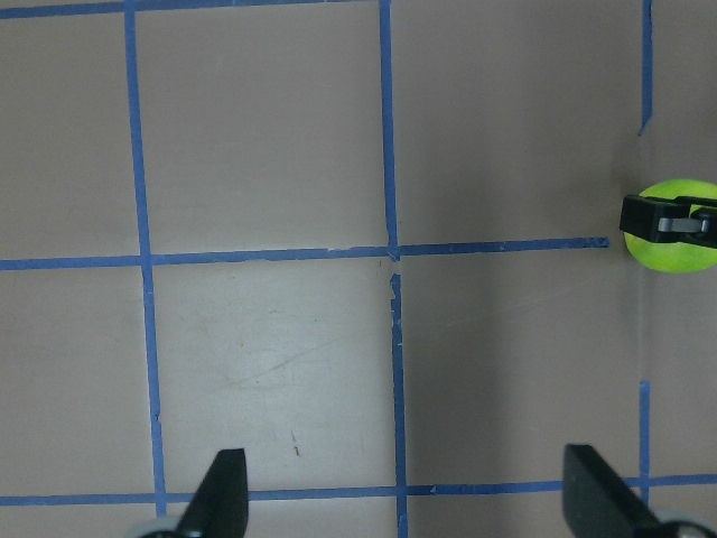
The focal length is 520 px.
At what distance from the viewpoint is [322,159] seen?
49.4cm

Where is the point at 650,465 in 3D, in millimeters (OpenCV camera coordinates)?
(286, 193, 513)

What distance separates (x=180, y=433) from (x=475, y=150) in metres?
0.399

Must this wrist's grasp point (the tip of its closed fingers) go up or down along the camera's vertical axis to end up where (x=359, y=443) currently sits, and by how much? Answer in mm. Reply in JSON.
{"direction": "down", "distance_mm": 113}

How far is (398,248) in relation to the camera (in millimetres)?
500

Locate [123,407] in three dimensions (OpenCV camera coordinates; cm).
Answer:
(-23.6, 13.5, 51.5)

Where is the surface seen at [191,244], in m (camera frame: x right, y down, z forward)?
(-0.165, -0.025, 0.502)

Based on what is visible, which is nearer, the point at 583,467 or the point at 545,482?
the point at 583,467

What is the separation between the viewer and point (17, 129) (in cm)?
49.6

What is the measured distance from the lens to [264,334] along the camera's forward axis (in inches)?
20.00

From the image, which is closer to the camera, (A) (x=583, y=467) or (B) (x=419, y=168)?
(A) (x=583, y=467)

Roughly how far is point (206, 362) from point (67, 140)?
0.251 meters

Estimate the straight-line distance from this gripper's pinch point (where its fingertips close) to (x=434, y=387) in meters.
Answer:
0.359

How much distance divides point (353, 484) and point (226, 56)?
432mm

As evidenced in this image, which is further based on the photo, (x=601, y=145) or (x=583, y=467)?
(x=601, y=145)

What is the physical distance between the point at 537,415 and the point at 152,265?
1.321ft

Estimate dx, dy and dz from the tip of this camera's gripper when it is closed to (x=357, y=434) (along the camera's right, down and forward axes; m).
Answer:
(-0.016, 0.104, 0.354)

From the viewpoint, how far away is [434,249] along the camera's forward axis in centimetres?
49.9

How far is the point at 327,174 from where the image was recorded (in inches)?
19.50

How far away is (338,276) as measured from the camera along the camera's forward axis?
1.649 feet

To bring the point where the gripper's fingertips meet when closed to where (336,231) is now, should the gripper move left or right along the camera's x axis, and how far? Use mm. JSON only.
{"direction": "left", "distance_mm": 36}

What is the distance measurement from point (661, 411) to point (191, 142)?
1.724 ft

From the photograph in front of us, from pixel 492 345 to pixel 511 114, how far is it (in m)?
0.220

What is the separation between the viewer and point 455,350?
1.662 ft

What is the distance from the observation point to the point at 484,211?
0.496 meters
